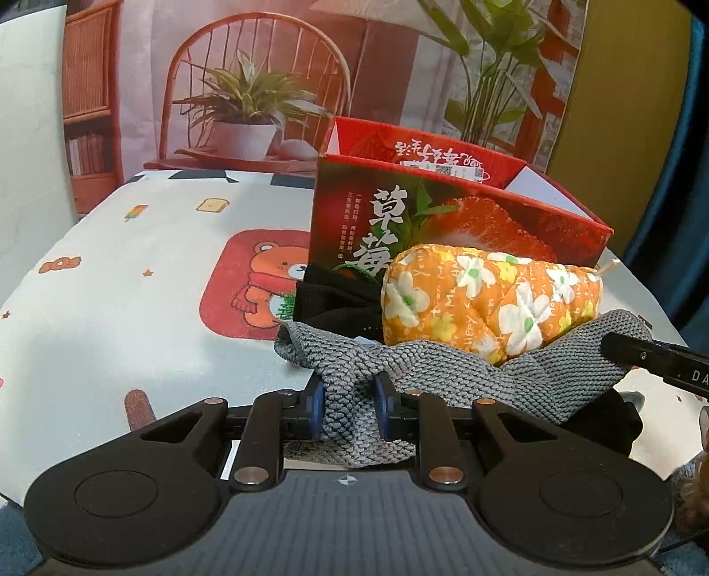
What is the direct line distance between the point at (x=133, y=191) and the point at (x=581, y=111), in cm?
Answer: 94.7
From the camera's point of view, is the point at (x=416, y=72) or the point at (x=204, y=236) farther away?
Answer: point at (x=416, y=72)
Which one is less deep in the scene, the point at (x=523, y=298) or the point at (x=133, y=191)?
Answer: point at (x=523, y=298)
Estimate, in the real 3D scene, the distance from the point at (x=204, y=236) to the point at (x=416, y=72). Give it in cm.
Answer: 53.1
The point at (x=581, y=111) — depth, in cm?
Answer: 54.7
Could you work out the distance between the point at (x=142, y=352) and the point at (x=523, y=298), in cm?
Answer: 28.8
The point at (x=238, y=290) — depth, in cm?
Answer: 29.4
